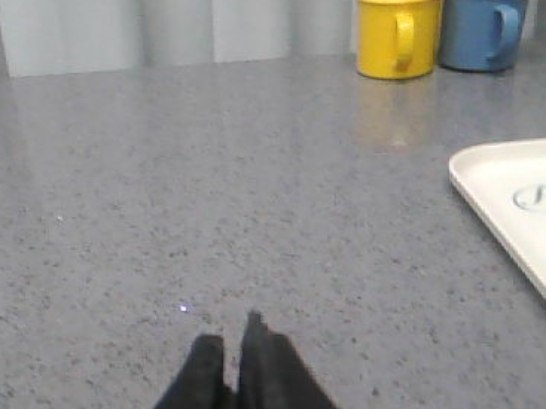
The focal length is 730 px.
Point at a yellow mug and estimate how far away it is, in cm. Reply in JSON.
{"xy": [400, 14], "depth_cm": 59.2}
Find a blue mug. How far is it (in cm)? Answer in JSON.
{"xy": [484, 11], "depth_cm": 59.8}
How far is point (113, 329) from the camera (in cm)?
32.1
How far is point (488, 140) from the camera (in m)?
0.490
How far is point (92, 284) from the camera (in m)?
0.355
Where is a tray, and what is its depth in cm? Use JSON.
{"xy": [522, 186], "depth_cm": 41.8}
